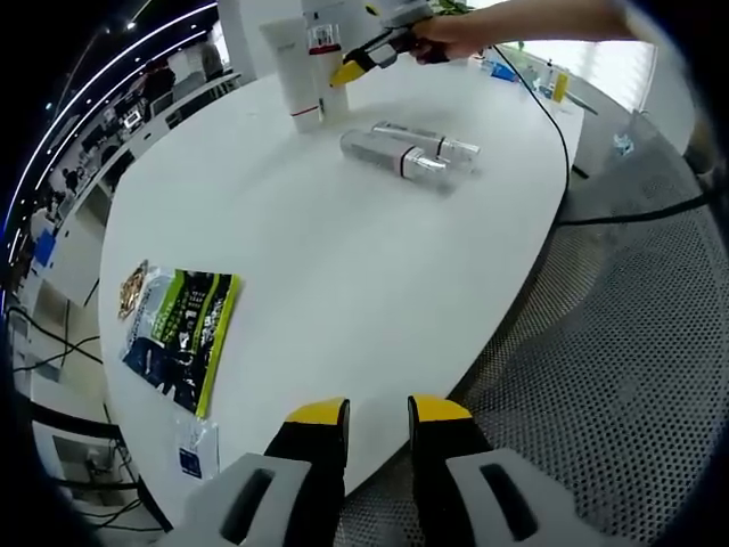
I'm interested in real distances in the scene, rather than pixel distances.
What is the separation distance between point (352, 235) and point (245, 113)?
1.631 ft

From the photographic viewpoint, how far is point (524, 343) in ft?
0.480

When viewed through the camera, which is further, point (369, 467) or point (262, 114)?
point (262, 114)

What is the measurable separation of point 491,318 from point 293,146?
0.305 m

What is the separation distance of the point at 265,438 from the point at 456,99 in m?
0.565

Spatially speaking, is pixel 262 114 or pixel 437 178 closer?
pixel 437 178

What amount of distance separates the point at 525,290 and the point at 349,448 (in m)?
0.169

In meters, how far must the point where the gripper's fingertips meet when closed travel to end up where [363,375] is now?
0.016

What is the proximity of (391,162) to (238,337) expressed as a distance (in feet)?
0.669

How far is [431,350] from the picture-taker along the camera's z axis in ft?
0.472

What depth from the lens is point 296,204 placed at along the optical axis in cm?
20.9

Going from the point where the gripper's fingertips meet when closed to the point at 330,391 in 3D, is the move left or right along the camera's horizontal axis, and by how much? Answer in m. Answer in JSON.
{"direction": "left", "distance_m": 0.025}

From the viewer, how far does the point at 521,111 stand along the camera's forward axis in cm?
34.8

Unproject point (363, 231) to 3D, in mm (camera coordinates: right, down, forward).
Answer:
(-9, -45, 188)

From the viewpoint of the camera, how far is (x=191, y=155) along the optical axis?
0.316 m

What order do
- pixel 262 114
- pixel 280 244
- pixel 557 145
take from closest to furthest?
pixel 280 244, pixel 557 145, pixel 262 114

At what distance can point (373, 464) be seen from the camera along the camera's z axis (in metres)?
0.113

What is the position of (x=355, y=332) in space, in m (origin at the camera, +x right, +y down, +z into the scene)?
(-0.013, 0.028, 0.152)

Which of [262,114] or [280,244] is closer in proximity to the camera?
[280,244]

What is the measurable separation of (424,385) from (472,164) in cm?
22.9

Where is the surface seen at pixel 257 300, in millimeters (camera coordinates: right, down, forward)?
(-88, 9, 166)

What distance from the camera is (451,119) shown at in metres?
0.292

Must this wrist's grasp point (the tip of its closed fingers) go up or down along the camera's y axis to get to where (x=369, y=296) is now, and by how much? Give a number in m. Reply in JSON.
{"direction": "up", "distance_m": 0.045}

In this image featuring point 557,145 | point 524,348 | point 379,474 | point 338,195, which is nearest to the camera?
point 379,474

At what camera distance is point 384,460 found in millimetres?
114

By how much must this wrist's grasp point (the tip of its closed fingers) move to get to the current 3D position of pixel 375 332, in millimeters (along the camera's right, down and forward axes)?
(2, -22, 27)

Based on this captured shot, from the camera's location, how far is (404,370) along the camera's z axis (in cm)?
13.9
